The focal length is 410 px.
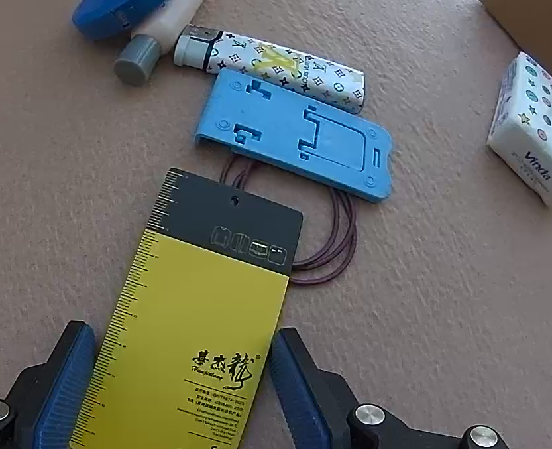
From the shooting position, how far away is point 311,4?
20.1cm

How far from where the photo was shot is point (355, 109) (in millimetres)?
169

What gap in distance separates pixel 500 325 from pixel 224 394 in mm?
121

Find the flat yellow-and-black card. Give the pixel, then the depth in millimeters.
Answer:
(201, 337), 121 millimeters

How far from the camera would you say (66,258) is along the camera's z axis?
0.123m

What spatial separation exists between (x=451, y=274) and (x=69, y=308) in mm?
145

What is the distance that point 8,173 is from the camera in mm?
128

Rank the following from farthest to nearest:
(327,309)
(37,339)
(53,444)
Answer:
(327,309) > (37,339) > (53,444)

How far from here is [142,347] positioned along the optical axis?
0.378 feet

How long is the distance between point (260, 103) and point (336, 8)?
0.098m

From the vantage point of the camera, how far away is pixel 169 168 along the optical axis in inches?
5.37

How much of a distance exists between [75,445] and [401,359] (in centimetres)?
11.4

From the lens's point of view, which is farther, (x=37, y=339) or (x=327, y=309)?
(x=327, y=309)

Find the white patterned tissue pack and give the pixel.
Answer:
[535, 135]

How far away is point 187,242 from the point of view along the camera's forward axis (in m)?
0.130

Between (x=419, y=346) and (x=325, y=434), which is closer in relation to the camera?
(x=325, y=434)

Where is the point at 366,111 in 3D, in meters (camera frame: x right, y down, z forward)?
(0.042, -0.050, 0.178)

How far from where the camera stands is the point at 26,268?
11.8 centimetres

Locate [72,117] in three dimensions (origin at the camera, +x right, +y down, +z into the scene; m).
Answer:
(-0.079, -0.043, 0.142)
